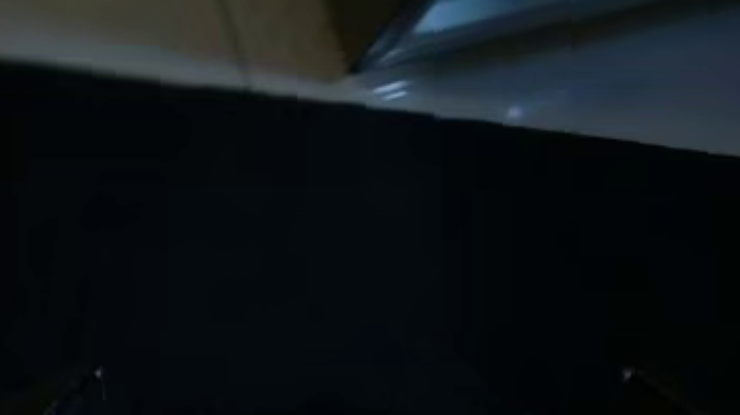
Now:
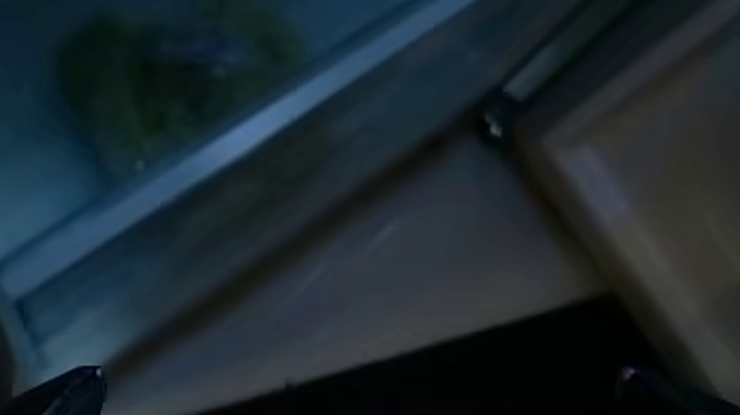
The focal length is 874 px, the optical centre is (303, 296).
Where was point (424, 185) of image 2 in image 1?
out of view
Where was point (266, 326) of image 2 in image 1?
[585, 84]
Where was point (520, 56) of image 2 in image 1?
out of view
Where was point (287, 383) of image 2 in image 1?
[588, 142]
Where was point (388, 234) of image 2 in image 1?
[711, 45]
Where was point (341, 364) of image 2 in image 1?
[638, 144]
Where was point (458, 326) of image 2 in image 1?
out of view
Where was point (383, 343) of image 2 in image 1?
[680, 140]
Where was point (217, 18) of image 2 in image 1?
out of view
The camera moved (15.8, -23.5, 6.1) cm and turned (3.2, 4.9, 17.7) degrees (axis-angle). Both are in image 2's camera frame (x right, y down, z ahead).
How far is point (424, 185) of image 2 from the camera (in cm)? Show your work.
Same point in image 1: out of view, so can't triangulate
Depth ≈ 84.5 cm
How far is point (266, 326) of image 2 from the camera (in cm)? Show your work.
Same point in image 1: (585, 84)
Lens distortion: small
Corrected for the turn = (585, 84) rotated by (-3.2, -4.9, -17.7) degrees = (435, 76)
Disparity in y = 76 − 326 = -250 px
Pixels from centre = 76 − 296 = -220 px
Depth = (focal length × move down − pixels from centre × move ahead) / disparity = (874 × (-23.5) − (-220) × 6.1) / (-250) = (-20539 − (-1342)) / (-250) = -19197 / (-250) = 76.8 cm
